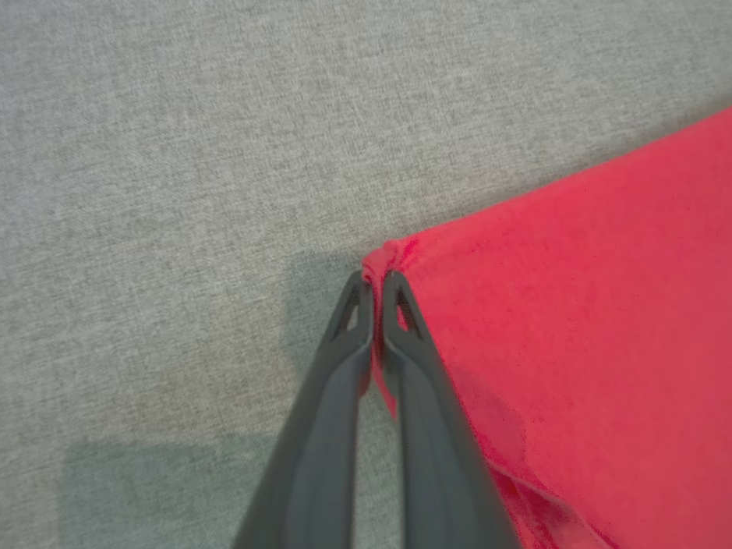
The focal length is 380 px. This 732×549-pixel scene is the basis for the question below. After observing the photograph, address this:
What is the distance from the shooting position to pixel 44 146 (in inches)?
4.81

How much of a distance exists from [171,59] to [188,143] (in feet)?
0.107

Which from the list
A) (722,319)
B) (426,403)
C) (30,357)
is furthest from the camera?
(722,319)

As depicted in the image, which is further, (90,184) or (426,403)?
(90,184)

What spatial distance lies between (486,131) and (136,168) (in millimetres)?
125

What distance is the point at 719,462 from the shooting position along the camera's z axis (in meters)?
0.134

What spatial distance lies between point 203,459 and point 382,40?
16.0 centimetres

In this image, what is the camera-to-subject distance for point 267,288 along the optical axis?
0.126 meters

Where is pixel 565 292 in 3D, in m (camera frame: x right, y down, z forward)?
(0.071, 0.006, 0.135)

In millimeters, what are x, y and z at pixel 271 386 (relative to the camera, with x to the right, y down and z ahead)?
(-30, 36, 124)

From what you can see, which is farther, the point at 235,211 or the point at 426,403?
the point at 235,211

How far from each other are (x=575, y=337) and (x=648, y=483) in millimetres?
56

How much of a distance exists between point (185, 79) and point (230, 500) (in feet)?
0.466

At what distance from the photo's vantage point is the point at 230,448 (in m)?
0.121

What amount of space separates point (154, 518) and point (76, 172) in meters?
0.115

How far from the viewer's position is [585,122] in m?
0.147

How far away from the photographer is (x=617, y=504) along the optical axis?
128 mm

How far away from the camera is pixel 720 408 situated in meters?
0.137

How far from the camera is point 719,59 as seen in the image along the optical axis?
0.526 ft

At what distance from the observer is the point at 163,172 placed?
125 millimetres

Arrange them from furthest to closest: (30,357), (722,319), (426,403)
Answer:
(722,319) → (30,357) → (426,403)

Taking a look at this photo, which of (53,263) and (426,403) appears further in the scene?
(53,263)

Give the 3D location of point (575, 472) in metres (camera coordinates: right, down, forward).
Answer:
(0.071, 0.067, 0.128)
